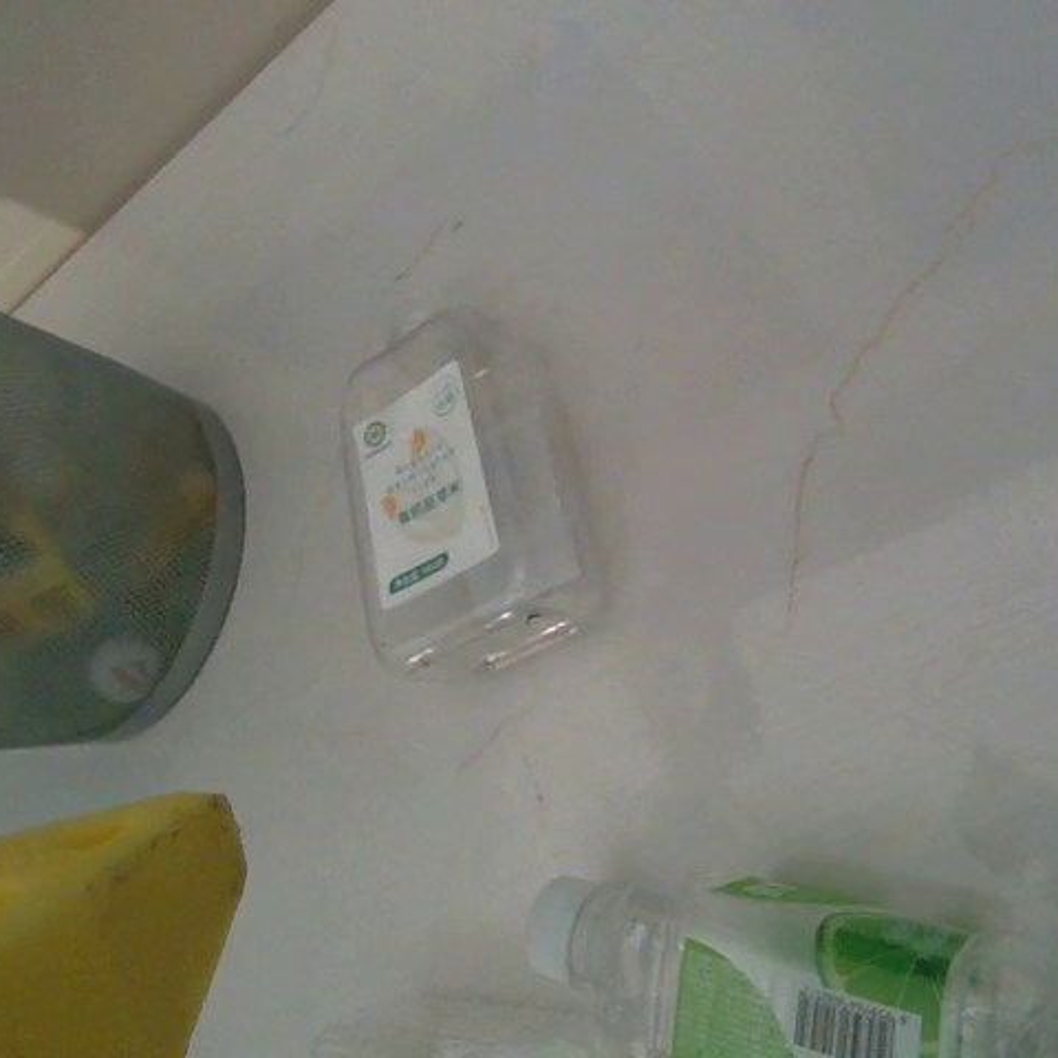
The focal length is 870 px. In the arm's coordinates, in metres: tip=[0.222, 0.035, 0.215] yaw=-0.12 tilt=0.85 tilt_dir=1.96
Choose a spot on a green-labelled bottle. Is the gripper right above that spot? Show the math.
Green-labelled bottle: pixel (814, 970)
Spot straight below the gripper: (979, 781)
Error right in the picture ≈ -0.037 m
Error up in the picture ≈ -0.048 m
Picture right, in the arm's axes = (cos(yaw), sin(yaw)) = (cos(-0.12), sin(-0.12)) = (0.993, -0.120)
Picture up, in the arm's axes = (-sin(yaw), cos(yaw)) = (0.120, 0.993)
Move = error right × picture right + error up × picture up = -0.037 × (0.993, -0.120) + (-0.048) × (0.120, 0.993) = (-0.043, -0.043) m
New position = tip + move = (0.222, 0.035) + (-0.043, -0.043) = (0.179, -0.008) m
Length of the move = √((-0.043)² + (-0.043)²) = 0.061 m
Lined up (within 0.02 m)? 0.061 ≥ 0.02, so no
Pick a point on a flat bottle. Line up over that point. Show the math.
Flat bottle: pixel (457, 519)
Spot straight below the gripper: (979, 781)
Error right in the picture ≈ -0.173 m
Error up in the picture ≈ 0.093 m
Picture right, in the arm's axes = (cos(yaw), sin(yaw)) = (cos(-0.12), sin(-0.12)) = (0.993, -0.120)
Picture up, in the arm's axes = (-sin(yaw), cos(yaw)) = (0.120, 0.993)
Move = error right × picture right + error up × picture up = -0.173 × (0.993, -0.120) + 0.093 × (0.120, 0.993) = (-0.161, 0.113) m
New position = tip + move = (0.222, 0.035) + (-0.161, 0.113) = (0.061, 0.148) m
Length of the move = √((-0.161)² + 0.113²) = 0.197 m
Lined up already (within 0.02 m)? 0.197 ≥ 0.02, so no
